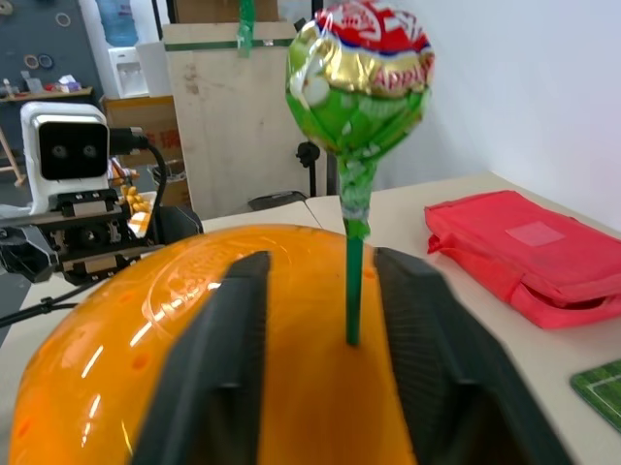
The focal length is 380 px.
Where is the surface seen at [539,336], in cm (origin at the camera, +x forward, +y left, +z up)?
(38.8, -24.2, -10.9)

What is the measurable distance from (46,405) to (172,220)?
15.3 cm

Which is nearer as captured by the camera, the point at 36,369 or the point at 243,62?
the point at 36,369

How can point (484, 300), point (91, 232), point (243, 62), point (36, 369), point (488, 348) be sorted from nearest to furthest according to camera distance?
1. point (488, 348)
2. point (36, 369)
3. point (91, 232)
4. point (484, 300)
5. point (243, 62)

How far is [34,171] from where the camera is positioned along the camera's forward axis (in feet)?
0.749

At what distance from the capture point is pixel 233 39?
90.9 cm

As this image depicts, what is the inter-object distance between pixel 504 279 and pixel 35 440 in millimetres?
443

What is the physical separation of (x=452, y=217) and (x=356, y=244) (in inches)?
18.96

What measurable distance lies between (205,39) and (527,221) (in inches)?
31.21

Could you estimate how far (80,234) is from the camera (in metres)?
0.237

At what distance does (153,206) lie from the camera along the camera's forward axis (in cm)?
25.7

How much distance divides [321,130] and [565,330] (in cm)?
42.7

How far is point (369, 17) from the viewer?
85 millimetres

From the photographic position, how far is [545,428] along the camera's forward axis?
0.055 m

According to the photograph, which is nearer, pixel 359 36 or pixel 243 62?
pixel 359 36

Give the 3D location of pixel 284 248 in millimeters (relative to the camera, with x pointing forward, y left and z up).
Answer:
(151, 8, -7)

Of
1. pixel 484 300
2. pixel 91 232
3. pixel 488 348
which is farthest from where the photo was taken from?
pixel 484 300

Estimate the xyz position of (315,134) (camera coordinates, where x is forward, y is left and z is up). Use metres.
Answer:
(0.089, -0.003, 0.022)

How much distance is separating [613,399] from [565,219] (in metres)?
0.304

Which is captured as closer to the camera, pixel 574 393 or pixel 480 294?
pixel 574 393

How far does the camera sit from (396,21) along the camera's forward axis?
8.5 centimetres

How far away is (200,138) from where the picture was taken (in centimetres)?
99.9

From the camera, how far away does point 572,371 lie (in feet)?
1.138
